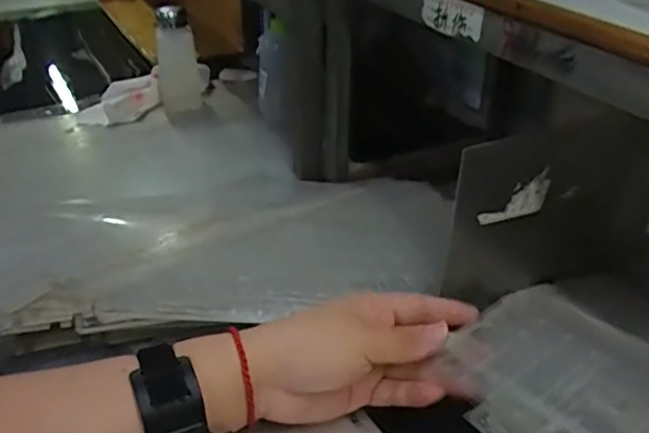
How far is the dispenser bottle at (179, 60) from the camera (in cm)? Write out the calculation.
Edge pixels: (164, 5), (186, 111)
Physical span ~ 14.3 cm
Span in the image = sqrt((186 - 164)**2 + (111 - 5)**2) = 108 px
Focal length ~ 630 px
Distance = focal length * physical span / span in the image = 630 * 14.3 / 108 = 83.4 cm
